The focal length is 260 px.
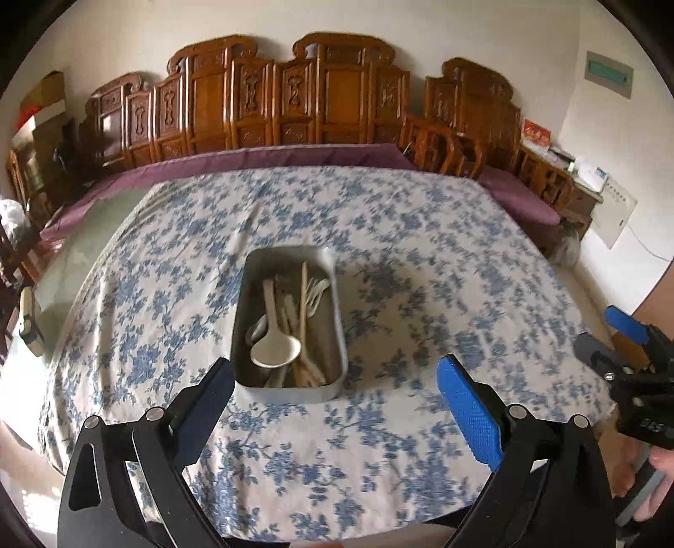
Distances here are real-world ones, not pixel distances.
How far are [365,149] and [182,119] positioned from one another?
1015 mm

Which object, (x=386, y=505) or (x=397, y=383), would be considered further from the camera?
(x=397, y=383)

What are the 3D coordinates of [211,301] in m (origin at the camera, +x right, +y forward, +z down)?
(-0.189, 0.359, 0.022)

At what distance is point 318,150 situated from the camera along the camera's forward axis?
1.10 m

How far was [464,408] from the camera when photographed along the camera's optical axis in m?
0.09

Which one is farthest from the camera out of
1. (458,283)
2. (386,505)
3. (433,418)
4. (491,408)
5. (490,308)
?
(458,283)

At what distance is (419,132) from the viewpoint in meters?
0.98

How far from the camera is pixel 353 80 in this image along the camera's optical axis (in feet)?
3.32

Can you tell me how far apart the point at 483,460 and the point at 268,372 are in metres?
0.26

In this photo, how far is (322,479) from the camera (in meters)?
0.21

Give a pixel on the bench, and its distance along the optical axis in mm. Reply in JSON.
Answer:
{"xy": [474, 153], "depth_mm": 834}

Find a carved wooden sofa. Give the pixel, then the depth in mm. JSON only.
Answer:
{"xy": [295, 93], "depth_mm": 1029}

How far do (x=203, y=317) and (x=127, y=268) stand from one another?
24.3 cm

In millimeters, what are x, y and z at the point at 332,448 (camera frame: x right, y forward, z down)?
(-4, 240, 174)

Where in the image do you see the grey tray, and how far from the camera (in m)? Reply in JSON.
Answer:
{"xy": [247, 337], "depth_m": 0.296}

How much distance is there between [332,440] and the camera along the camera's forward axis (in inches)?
9.70

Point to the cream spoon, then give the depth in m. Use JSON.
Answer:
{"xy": [276, 348], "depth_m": 0.282}

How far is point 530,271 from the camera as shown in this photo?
0.46m

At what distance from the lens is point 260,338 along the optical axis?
11.84 inches

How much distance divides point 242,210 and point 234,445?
46.6 cm

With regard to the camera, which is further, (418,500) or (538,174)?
(538,174)
